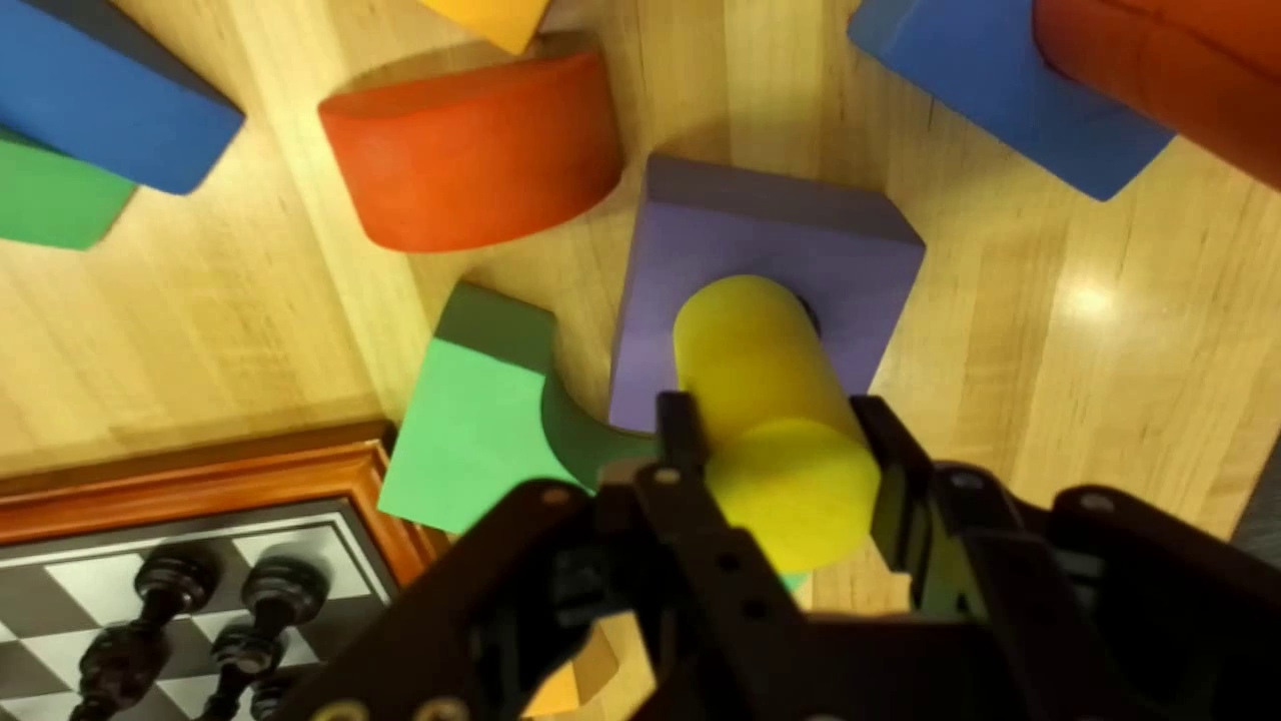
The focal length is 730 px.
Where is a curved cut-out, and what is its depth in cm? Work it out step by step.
Position in the image: (477, 151)
Edges: (346, 182), (616, 133)
Size in the image = sqrt((616 - 346)^2 + (182 - 133)^2) = 274 px
Actual size ≈ 7.4 cm
Depth = focal length * actual size / size in the image = 730 * 7.4 / 274 = 19.7 cm
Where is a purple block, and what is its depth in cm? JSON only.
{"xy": [732, 221], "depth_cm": 19.2}
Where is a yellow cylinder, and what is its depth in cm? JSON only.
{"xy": [794, 472], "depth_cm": 14.2}
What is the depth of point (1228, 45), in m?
0.111
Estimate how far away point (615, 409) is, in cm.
22.3
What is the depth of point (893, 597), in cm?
33.8
